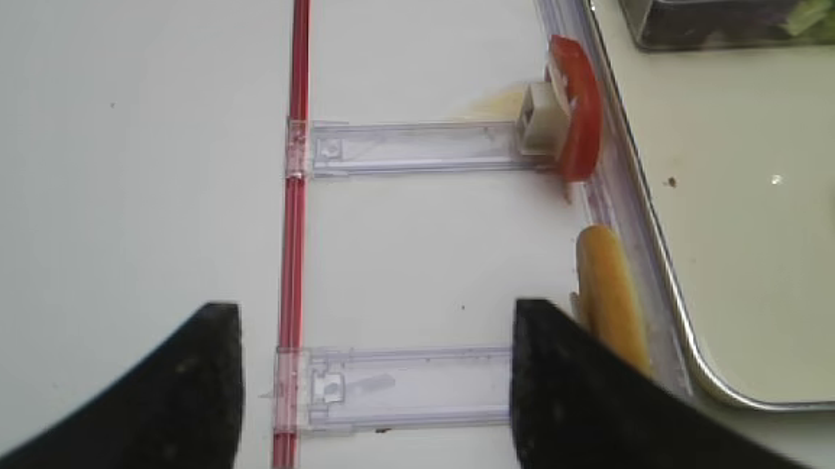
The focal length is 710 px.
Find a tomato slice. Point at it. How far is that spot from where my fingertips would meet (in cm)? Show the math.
Where the fingertips would meet: at (379, 349), depth ≈ 12.1 cm
Tomato slice: at (579, 155), depth ≈ 35.7 cm
Ahead = object depth - fingertip depth = 35.7 - 12.1 = 23.6 cm
Right of the fingertips ≈ 10.3 cm
Down from the fingertips ≈ -4.3 cm
Distance = √(ahead² + right² + down²) = √(23.6² + 10.3² + (-4.3)²) = 26.1 cm
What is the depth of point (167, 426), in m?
0.082
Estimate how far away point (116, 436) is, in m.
0.076
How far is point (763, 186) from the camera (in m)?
0.393
